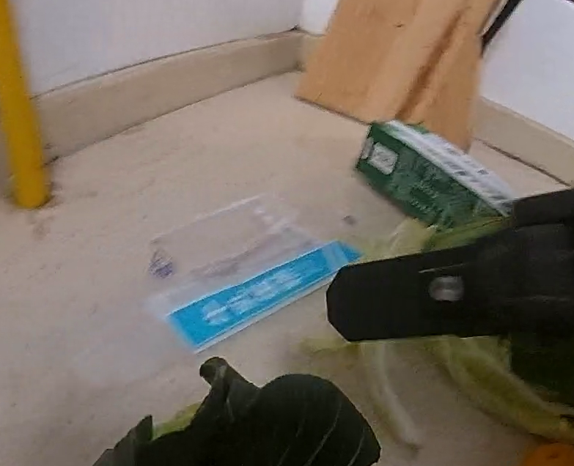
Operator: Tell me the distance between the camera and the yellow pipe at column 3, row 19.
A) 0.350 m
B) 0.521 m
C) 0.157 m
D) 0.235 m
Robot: D
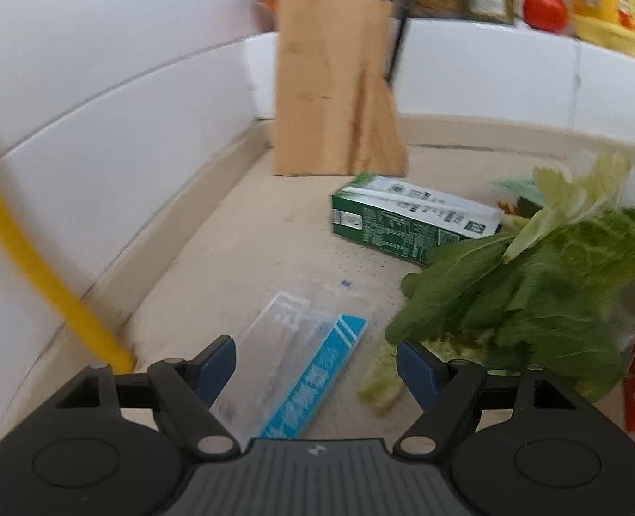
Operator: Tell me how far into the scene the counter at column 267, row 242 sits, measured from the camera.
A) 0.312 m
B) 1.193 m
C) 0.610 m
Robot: A
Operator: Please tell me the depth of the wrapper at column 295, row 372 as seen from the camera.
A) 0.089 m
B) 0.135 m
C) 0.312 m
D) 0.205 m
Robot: D
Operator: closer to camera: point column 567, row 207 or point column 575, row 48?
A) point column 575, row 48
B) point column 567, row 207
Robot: B
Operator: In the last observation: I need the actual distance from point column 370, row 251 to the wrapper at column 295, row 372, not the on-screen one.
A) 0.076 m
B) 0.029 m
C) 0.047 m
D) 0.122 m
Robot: D
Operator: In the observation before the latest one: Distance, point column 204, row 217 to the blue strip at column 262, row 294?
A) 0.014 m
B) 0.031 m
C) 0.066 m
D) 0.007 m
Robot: C
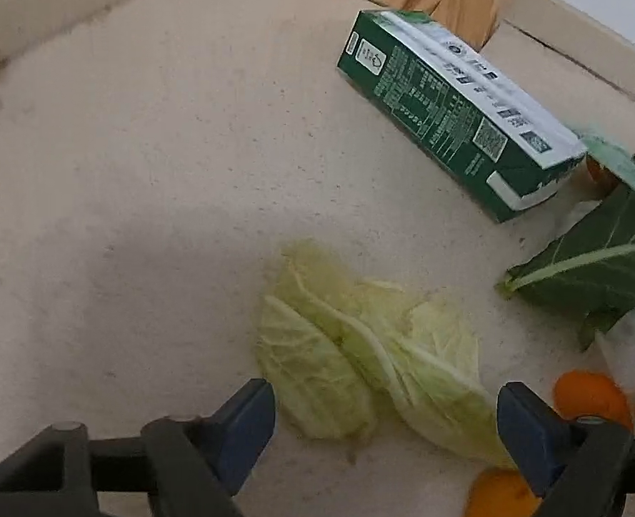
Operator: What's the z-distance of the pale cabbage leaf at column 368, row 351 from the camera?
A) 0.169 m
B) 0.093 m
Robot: A
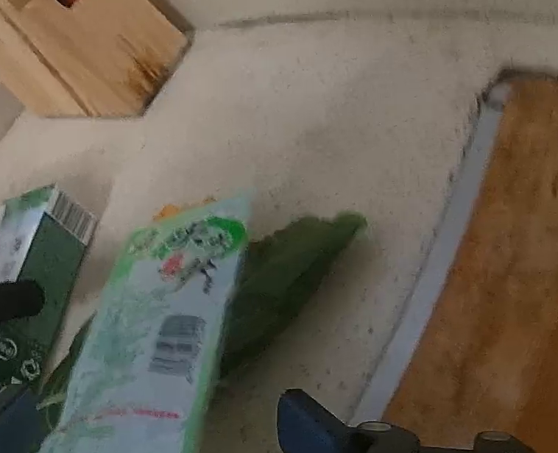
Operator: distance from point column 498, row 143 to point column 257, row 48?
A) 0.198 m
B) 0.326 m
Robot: A
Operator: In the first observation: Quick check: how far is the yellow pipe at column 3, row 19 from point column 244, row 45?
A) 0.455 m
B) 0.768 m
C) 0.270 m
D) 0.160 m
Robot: C
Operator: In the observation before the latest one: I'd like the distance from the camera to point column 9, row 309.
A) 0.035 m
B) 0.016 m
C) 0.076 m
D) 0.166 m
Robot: D
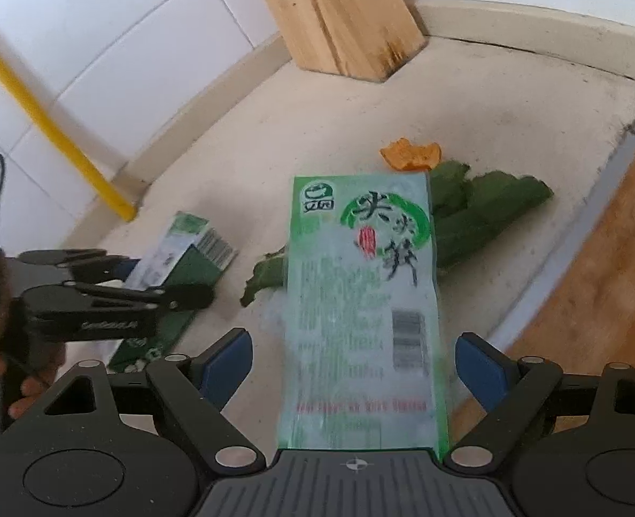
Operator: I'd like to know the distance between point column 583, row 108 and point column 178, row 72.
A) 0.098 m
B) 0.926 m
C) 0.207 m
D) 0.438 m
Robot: D
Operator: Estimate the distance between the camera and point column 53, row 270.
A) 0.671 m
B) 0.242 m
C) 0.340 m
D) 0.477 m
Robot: B
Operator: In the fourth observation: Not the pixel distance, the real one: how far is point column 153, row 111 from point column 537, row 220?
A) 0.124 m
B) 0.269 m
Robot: B
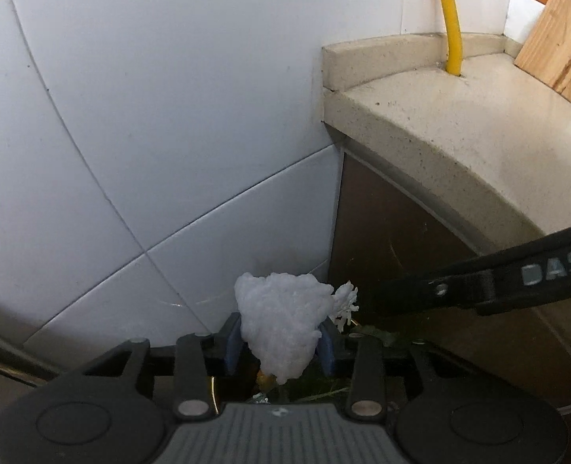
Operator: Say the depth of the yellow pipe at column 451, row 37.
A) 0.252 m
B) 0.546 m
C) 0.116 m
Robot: A
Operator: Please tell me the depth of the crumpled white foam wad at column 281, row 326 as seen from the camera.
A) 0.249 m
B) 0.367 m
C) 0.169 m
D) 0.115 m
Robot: D
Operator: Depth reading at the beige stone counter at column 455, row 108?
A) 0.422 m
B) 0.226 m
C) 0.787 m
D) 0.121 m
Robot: B
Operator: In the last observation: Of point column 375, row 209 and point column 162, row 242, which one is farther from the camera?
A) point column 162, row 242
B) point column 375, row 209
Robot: B
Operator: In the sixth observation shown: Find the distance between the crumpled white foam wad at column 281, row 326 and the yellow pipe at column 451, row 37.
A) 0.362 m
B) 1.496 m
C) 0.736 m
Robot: A
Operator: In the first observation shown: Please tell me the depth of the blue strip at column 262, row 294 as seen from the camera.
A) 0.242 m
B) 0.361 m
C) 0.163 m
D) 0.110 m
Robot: A
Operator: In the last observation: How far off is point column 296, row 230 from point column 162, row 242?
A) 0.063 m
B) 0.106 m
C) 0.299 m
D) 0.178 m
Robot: D
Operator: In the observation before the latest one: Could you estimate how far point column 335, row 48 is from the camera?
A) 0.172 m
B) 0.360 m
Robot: B
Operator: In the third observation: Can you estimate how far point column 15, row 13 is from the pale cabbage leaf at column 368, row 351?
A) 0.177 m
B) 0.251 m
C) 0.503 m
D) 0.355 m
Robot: B
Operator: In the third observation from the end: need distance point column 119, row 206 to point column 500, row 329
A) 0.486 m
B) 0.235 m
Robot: B
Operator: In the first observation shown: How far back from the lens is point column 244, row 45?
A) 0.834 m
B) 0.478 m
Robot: B
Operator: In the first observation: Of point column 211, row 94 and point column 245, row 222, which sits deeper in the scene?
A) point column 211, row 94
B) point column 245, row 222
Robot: A
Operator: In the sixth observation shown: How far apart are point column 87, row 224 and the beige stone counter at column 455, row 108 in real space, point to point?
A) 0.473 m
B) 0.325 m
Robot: B
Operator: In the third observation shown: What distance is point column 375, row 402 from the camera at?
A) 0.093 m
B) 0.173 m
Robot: B
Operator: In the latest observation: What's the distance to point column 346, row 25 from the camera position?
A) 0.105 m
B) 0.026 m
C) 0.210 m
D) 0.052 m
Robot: C
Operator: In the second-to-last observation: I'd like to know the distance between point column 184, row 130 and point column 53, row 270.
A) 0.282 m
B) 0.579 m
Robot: A
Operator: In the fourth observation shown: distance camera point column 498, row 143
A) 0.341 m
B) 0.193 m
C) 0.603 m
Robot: B
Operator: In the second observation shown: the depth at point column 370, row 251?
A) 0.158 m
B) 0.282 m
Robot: B
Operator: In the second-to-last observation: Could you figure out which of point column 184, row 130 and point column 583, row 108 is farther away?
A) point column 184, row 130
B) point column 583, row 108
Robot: A
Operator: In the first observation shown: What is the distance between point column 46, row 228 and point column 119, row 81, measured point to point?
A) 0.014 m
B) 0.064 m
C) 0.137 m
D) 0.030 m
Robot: C
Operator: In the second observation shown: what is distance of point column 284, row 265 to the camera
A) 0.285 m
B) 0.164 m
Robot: A
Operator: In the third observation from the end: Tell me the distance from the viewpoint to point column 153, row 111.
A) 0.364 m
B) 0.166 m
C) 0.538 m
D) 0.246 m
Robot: A
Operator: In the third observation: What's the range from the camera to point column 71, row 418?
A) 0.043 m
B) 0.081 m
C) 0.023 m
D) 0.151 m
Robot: D
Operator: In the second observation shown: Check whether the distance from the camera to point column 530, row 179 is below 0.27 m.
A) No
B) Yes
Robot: A
